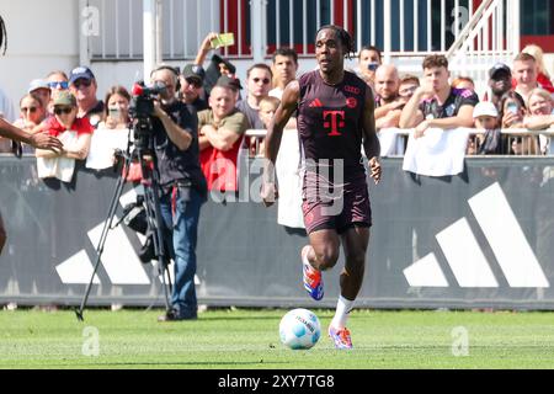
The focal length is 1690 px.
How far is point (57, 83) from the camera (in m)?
20.078
